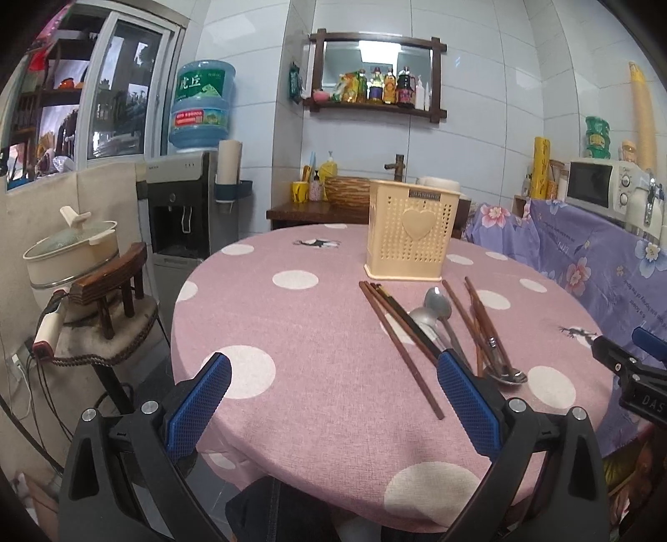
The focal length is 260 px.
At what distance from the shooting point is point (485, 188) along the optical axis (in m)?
1.23

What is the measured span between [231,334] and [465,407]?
0.782 feet

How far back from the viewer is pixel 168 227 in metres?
0.90

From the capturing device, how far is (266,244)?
0.56 metres

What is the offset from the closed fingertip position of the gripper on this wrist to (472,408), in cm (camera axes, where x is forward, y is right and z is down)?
(-5.9, 4.8, 1.0)

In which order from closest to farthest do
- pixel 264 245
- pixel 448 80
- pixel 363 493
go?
1. pixel 363 493
2. pixel 264 245
3. pixel 448 80

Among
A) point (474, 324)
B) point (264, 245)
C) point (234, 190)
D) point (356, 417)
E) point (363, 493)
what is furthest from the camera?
point (234, 190)

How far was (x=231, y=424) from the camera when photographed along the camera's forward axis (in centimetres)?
15.4

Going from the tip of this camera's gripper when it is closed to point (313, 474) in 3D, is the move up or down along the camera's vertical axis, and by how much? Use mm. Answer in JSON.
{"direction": "down", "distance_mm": 86}

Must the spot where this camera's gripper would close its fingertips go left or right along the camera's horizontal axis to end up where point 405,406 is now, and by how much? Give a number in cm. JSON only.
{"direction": "right", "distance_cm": 5.7}

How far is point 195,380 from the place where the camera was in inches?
3.15

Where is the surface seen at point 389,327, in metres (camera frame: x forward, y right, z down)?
(0.282, 0.063, 0.053)

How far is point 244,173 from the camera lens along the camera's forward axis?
1019 millimetres

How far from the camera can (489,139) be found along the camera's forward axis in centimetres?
110.8

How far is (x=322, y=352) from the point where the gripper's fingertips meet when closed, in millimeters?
116

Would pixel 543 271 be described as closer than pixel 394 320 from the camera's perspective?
No

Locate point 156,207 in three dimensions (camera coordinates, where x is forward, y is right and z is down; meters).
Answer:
(0.837, -0.733, -0.297)

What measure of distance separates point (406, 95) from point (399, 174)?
437 mm

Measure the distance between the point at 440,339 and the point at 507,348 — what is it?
9.1 centimetres

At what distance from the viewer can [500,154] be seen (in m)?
1.12

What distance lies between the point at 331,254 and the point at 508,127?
1.44 m

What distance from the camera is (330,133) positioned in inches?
49.59

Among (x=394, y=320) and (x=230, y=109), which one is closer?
(x=394, y=320)

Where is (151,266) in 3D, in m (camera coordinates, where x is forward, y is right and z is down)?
(0.934, -0.816, -0.062)

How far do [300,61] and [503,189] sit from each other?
4.453 feet

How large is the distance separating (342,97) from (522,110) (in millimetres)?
1107

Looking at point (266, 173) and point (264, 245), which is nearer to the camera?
point (264, 245)
